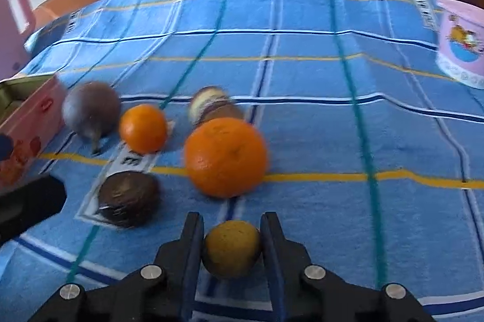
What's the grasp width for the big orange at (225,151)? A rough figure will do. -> 4 cm
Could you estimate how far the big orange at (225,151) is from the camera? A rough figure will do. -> 13 cm
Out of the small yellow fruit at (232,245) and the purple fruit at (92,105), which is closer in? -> the small yellow fruit
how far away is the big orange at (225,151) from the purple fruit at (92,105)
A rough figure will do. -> 12 cm
